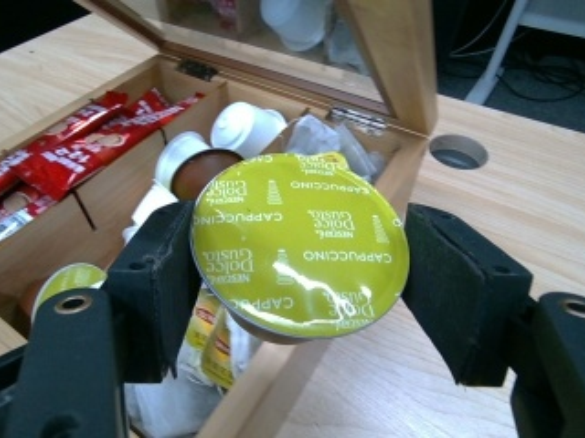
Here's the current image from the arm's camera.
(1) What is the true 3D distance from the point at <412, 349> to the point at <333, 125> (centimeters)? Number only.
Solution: 14.6
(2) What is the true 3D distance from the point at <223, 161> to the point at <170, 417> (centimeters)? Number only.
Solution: 14.8
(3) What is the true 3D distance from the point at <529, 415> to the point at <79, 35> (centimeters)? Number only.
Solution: 61.2
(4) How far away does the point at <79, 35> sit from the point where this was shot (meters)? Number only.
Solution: 0.508
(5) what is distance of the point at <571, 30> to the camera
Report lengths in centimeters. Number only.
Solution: 156.2
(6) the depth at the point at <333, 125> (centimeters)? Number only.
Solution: 26.1
